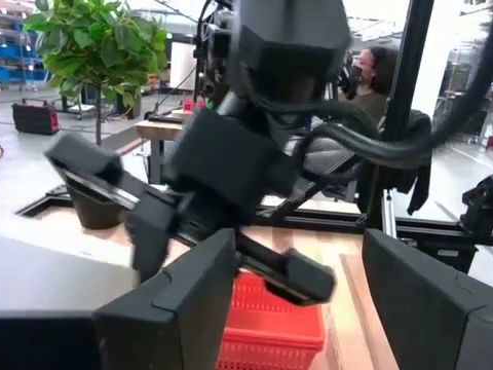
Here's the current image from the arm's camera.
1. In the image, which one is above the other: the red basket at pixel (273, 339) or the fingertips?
The fingertips appear above the red basket at pixel (273, 339) in the image.
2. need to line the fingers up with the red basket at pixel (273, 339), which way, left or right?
For the red basket at pixel (273, 339), it's left.
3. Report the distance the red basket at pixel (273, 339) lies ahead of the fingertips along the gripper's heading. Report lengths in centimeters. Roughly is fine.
Around 18 centimeters forward.
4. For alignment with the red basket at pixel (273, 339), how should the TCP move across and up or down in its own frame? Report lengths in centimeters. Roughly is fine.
Move the gripper 1 centimeter left and 21 centimeters down.
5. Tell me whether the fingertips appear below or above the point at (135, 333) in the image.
The fingertips appear above the point at (135, 333) in the image.
